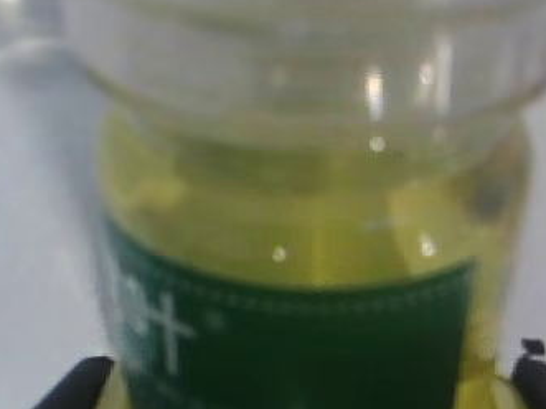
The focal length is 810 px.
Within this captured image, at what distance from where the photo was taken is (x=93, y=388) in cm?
10.7

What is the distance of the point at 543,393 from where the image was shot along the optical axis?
10.3cm

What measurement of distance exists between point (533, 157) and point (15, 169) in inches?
2.82

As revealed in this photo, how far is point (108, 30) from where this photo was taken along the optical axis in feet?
0.338

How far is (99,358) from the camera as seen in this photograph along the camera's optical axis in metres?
0.121

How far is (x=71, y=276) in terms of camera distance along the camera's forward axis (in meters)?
0.121

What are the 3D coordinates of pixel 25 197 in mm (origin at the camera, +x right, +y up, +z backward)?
(-34, 1, -113)

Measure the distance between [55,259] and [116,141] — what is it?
0.83 inches

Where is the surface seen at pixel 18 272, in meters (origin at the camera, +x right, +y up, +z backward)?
(-0.037, -0.010, -0.120)

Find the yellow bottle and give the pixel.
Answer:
(307, 380)

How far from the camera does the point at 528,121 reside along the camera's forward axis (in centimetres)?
11.3

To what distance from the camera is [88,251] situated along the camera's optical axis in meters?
0.118

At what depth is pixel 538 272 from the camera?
127mm
